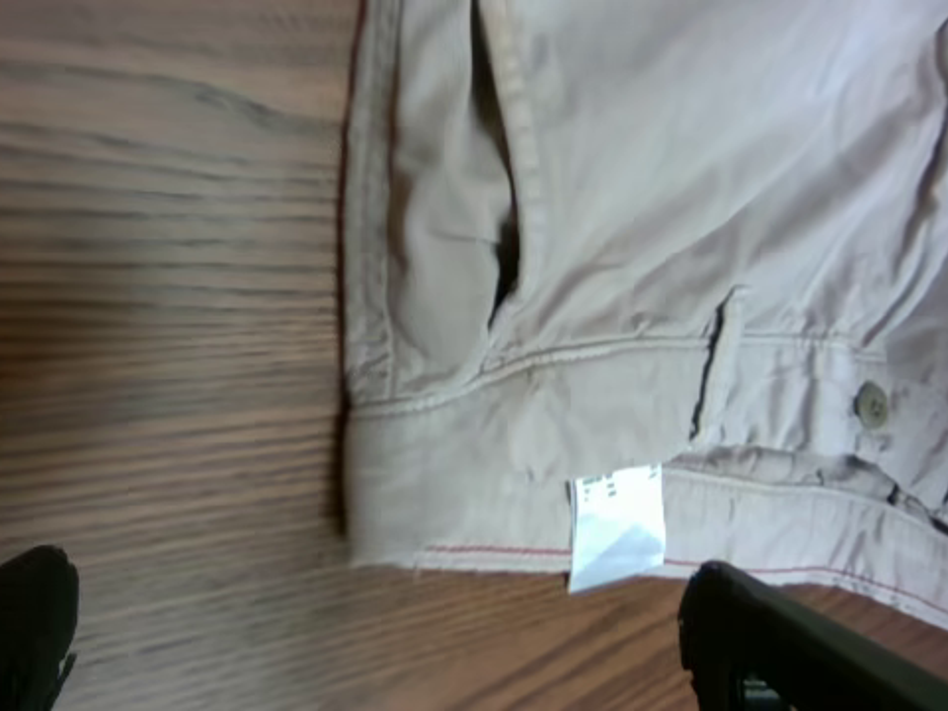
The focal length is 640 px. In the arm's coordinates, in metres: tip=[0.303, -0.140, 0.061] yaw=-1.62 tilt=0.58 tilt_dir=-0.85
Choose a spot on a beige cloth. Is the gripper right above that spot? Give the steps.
Beige cloth: pixel (682, 188)
Spot straight below the gripper: (258, 476)
Offset right in the image ≈ 0.140 m
Offset up in the image ≈ 0.083 m
Image right, in the arm's axes = (cos(yaw), sin(yaw)) = (cos(-1.62), sin(-1.62)) = (-0.049, -0.999)
Image up, in the arm's axes = (-sin(yaw), cos(yaw)) = (0.999, -0.049)
Move = offset right × image right + offset up × image up = 0.140 × (-0.049, -0.999) + 0.083 × (0.999, -0.049) = (0.076, -0.144) m
Target = tip + move = (0.303, -0.140) + (0.076, -0.144) = (0.379, -0.284) m
Length of the move = √(0.076² + (-0.144)²) = 0.163 m
Lined up (within 0.02 m)? 0.163 ≥ 0.02, so no
